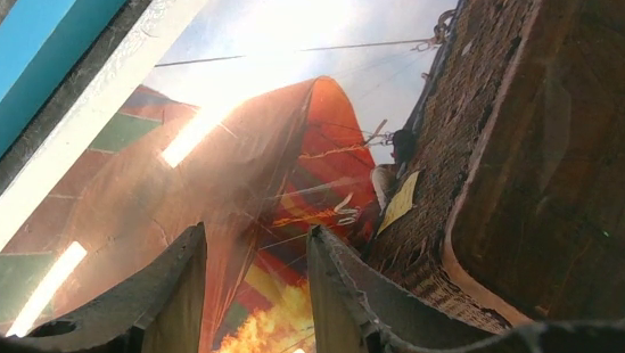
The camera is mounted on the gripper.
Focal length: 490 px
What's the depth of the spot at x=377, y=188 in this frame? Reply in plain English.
The spot at x=377, y=188 lies at roughly 147 millimetres from the camera.
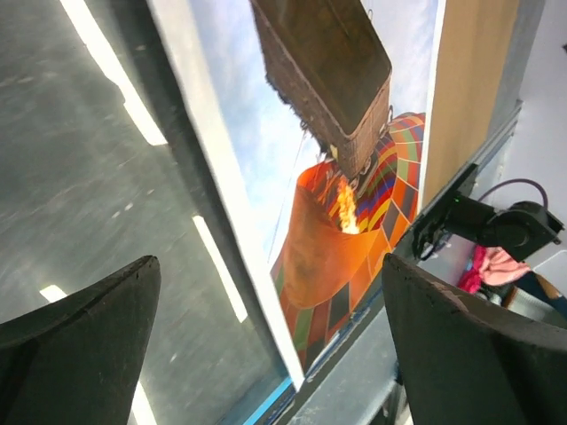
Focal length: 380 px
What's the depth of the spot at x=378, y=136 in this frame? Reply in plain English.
The spot at x=378, y=136 lies at roughly 331 millimetres from the camera.
